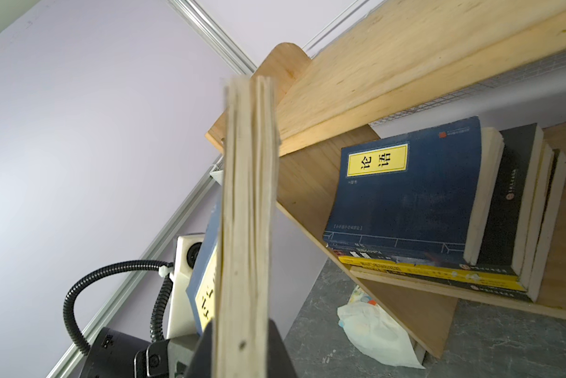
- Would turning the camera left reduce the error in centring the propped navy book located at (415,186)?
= no
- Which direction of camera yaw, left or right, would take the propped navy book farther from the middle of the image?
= left
